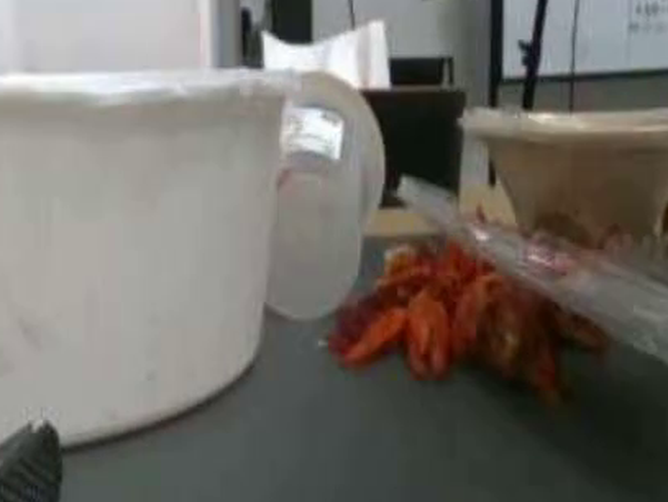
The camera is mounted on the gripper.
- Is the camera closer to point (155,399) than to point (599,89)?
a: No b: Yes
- b
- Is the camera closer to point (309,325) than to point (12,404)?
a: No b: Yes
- a
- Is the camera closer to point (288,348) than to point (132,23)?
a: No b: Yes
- b
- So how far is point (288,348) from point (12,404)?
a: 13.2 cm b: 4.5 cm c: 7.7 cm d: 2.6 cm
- a
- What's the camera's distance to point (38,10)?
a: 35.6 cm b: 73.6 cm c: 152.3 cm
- b
